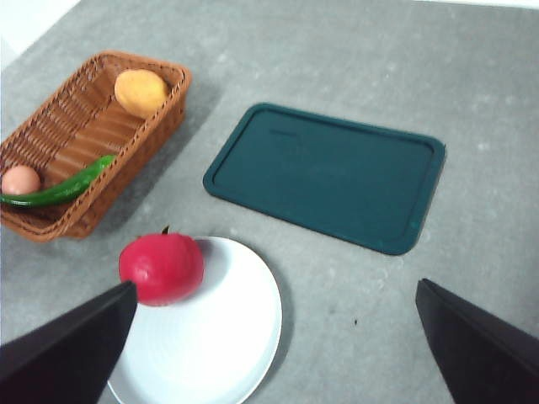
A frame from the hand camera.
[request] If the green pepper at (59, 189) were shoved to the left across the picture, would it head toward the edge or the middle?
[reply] The edge.
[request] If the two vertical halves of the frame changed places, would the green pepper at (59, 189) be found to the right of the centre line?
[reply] Yes.
